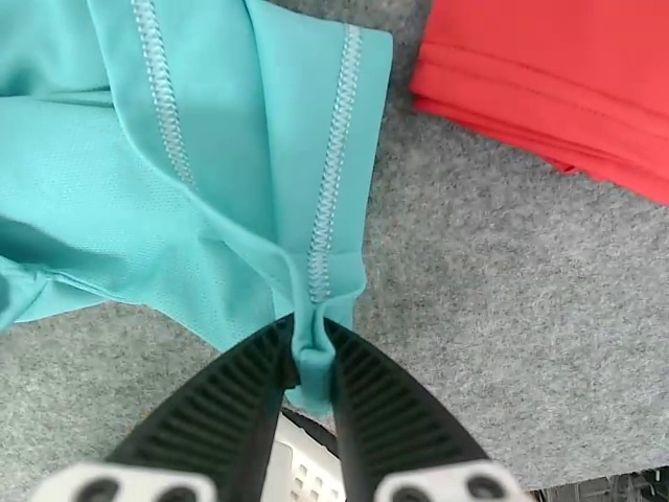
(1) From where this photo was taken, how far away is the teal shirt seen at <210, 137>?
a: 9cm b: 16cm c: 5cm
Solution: b
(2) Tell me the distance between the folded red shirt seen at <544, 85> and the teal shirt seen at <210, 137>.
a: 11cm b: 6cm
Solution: a
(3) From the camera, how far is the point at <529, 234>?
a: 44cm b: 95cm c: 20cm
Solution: c
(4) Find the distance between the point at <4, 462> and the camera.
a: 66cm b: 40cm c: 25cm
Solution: c
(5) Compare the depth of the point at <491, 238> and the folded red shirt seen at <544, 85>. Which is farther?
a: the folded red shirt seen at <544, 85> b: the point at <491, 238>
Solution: b
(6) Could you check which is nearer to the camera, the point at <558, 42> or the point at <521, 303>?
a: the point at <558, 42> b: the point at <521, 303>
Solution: a
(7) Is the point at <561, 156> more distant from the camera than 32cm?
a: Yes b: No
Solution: b
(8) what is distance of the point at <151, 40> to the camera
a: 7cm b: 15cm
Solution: b
